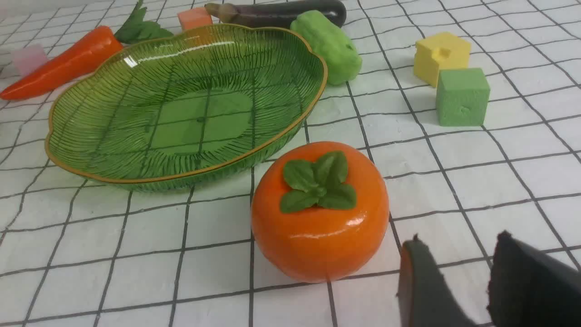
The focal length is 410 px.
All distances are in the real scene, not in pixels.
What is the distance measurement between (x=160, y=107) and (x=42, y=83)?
6.66 inches

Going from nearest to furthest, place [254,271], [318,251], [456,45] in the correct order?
[318,251], [254,271], [456,45]

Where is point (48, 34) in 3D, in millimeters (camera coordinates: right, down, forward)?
(-392, -212, 644)

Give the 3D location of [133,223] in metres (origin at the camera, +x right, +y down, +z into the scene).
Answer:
(-0.126, 0.040, 0.313)

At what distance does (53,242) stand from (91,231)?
0.029 m

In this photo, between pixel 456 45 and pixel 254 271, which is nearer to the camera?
pixel 254 271

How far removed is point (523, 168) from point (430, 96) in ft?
0.372

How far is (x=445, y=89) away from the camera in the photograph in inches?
13.07

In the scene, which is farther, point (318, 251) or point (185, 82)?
point (185, 82)

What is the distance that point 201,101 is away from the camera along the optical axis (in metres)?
0.431

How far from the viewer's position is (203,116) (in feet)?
1.343

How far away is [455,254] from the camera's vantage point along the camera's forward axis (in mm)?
258

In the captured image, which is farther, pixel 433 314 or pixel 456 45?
pixel 456 45

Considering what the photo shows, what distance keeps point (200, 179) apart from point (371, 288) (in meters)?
0.144

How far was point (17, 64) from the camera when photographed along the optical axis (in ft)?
1.616

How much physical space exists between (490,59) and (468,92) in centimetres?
12.1

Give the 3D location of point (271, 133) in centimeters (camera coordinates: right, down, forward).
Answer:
(-2.5, -3.4, 37.2)

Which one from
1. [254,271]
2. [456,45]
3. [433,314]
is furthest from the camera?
[456,45]

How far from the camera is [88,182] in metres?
0.355

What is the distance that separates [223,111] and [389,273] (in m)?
0.239

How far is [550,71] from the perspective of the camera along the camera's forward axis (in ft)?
1.272

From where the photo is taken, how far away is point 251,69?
1.503ft

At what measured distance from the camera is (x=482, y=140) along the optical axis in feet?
1.086
